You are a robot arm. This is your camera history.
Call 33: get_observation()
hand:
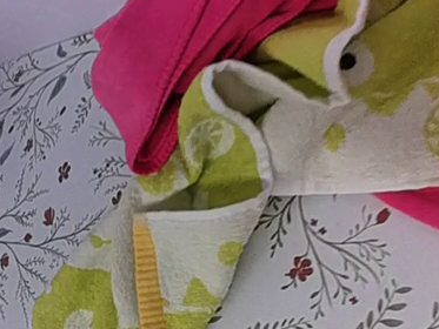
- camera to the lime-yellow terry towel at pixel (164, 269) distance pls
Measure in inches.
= 8.5
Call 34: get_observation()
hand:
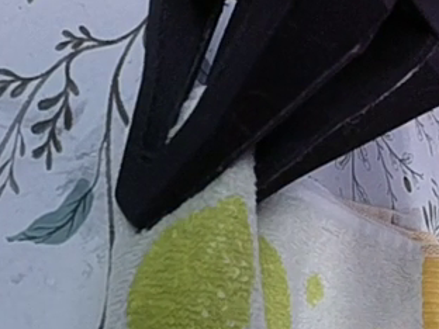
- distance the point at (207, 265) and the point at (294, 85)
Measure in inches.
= 1.6
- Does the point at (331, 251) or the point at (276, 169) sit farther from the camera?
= point at (331, 251)
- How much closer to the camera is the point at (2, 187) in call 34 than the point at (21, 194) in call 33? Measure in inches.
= 9.0
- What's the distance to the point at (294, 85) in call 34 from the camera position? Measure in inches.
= 3.5
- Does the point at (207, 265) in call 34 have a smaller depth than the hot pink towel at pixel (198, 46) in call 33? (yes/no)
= Yes
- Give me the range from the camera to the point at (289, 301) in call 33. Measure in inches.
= 7.9
